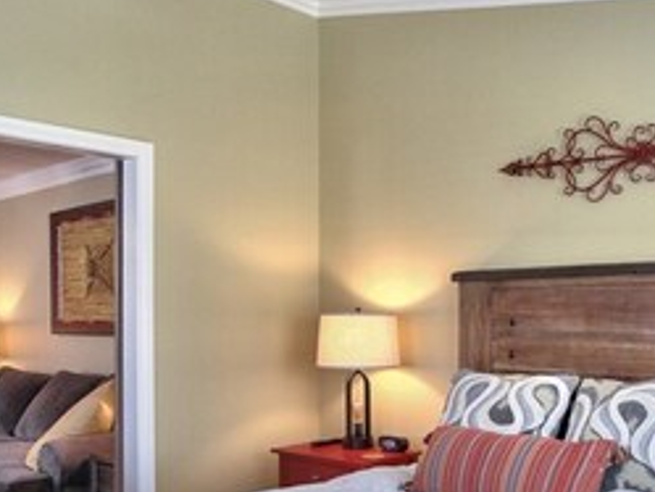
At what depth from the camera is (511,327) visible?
3.41m

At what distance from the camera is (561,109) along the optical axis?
11.2 ft

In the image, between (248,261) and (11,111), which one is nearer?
(11,111)

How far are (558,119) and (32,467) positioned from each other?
3112 mm

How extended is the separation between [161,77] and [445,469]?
2030 mm

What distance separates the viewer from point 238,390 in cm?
380

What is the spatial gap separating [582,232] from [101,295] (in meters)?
3.63

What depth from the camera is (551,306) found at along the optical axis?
3.30 metres

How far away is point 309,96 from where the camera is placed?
165 inches

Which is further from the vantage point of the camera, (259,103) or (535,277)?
(259,103)

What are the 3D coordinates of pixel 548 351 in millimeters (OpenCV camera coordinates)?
(878, 419, 3277)

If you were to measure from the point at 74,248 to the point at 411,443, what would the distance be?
3312 mm

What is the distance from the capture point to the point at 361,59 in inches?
160

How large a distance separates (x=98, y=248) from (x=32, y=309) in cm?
109

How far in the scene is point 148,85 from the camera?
361 centimetres

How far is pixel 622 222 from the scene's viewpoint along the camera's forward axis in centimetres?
321

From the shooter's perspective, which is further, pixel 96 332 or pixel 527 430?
pixel 96 332

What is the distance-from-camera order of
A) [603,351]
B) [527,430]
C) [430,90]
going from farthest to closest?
[430,90], [603,351], [527,430]

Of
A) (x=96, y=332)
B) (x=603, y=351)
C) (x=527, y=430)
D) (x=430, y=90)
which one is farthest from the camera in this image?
(x=96, y=332)

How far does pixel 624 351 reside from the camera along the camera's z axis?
3.08 meters

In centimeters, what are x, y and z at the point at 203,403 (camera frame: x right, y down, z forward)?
(-52, 69, 367)

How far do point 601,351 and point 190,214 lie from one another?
5.84 feet

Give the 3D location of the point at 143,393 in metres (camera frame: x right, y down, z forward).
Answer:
(-0.73, 0.60, 3.47)
